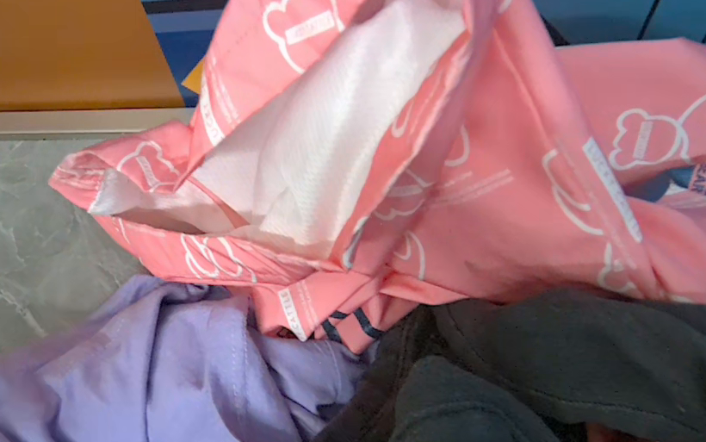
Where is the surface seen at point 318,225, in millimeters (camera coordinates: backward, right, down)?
(-222, -14, 3)

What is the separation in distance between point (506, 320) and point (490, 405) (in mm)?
50

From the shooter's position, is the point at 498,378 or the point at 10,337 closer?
the point at 498,378

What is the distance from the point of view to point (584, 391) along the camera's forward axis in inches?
8.87

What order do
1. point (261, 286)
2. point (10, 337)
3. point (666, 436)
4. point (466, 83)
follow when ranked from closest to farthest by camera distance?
point (466, 83) < point (666, 436) < point (261, 286) < point (10, 337)

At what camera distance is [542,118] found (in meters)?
0.209

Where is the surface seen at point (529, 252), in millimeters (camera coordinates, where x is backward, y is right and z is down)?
(-237, 65, 14)

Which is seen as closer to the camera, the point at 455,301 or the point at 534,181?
the point at 534,181

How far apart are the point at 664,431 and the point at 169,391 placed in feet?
0.708

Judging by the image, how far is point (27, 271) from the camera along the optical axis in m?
0.401

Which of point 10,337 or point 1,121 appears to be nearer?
point 10,337

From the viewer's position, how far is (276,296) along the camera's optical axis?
0.278 metres

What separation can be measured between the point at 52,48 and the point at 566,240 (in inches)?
15.84

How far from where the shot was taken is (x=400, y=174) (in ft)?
0.585

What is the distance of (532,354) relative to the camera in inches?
9.04

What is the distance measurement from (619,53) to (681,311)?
0.467ft

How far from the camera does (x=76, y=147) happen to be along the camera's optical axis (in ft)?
1.476

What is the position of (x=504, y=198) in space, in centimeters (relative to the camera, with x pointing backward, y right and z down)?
(-23.0, 5.4, -0.6)

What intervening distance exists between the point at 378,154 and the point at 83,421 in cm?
21.7

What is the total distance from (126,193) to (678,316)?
21.4 centimetres

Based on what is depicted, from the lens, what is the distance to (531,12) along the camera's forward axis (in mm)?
199

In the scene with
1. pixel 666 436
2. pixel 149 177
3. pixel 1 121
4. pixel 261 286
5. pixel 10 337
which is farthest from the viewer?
pixel 1 121

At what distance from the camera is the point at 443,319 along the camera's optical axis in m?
0.296
